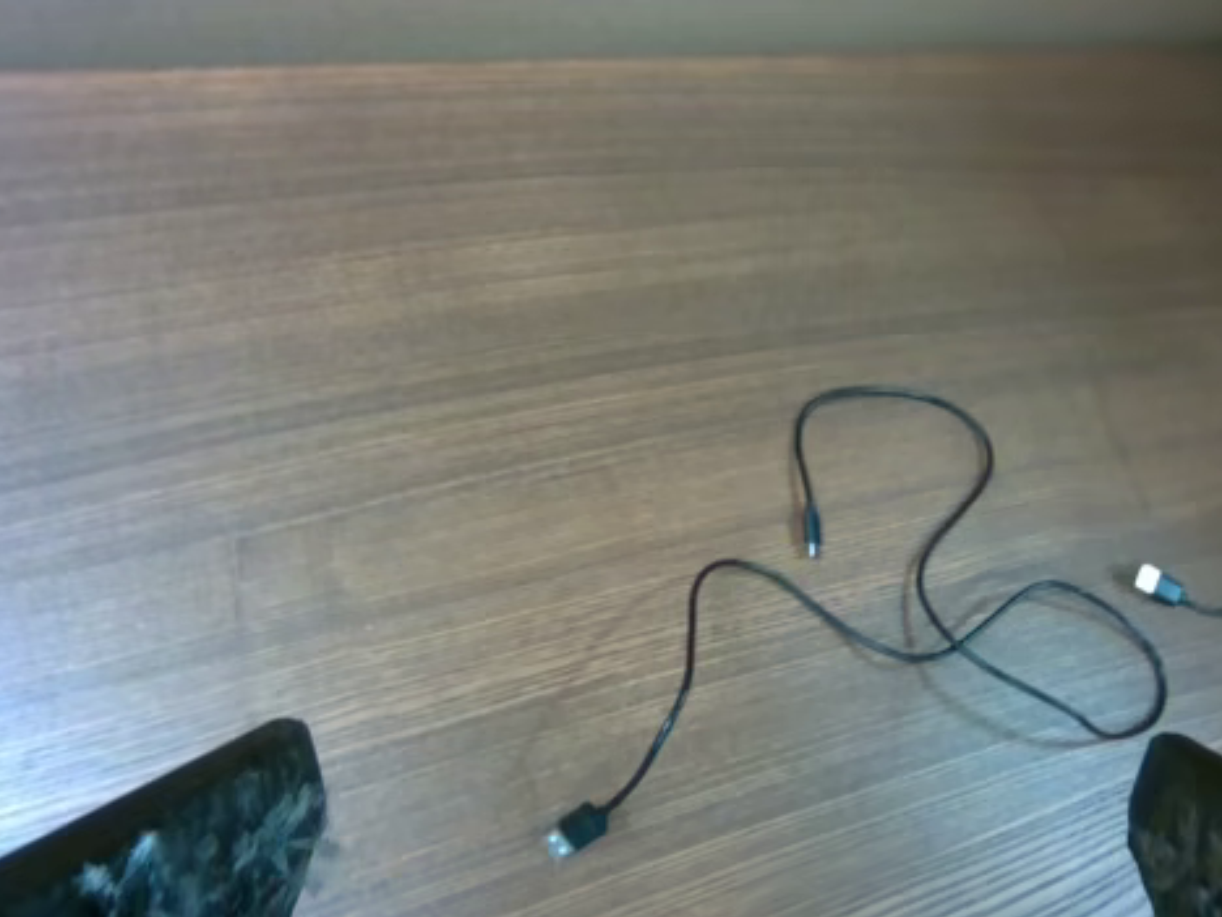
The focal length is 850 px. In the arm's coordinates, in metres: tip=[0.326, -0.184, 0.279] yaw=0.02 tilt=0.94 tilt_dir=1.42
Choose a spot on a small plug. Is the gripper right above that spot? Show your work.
Small plug: pixel (583, 826)
Where the gripper would land: (570, 863)
Offset right in the picture ~ 0.003 m
Offset up in the picture ~ 0.014 m
Picture right, in the arm's axes = (cos(yaw), sin(yaw)) = (cos(0.02), sin(0.02)) = (1.000, 0.020)
Picture up, in the arm's axes = (-sin(yaw), cos(yaw)) = (-0.020, 1.000)
Move = offset right * picture right + offset up * picture up = 0.003 * (1.000, 0.020) + 0.014 * (-0.020, 1.000) = (0.003, 0.014) m
Target = tip + move = (0.326, -0.184) + (0.003, 0.014) = (0.329, -0.170) m
Length of the move = sqrt(0.003**2 + 0.014**2) = 0.014 m
Lined up (within 0.02 m)? 0.014 < 0.02, so yes
